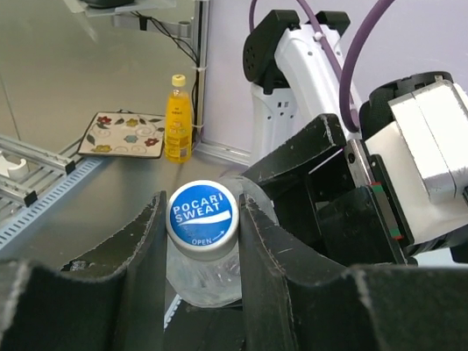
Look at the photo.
Operator: Check whether the width of the slim bottle at pixel column 178, row 115 is under 1 in. Return JSON.
Robot: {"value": false}
Operator: Could you estimate how far the slim bottle at pixel column 178, row 115 is from the camera, in inches? Return JSON.
Robot: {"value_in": 31.3}
Operator: How far away from the viewer does the white cap at pixel column 202, row 209 sit, in inches? Return JSON.
Robot: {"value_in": 4.7}
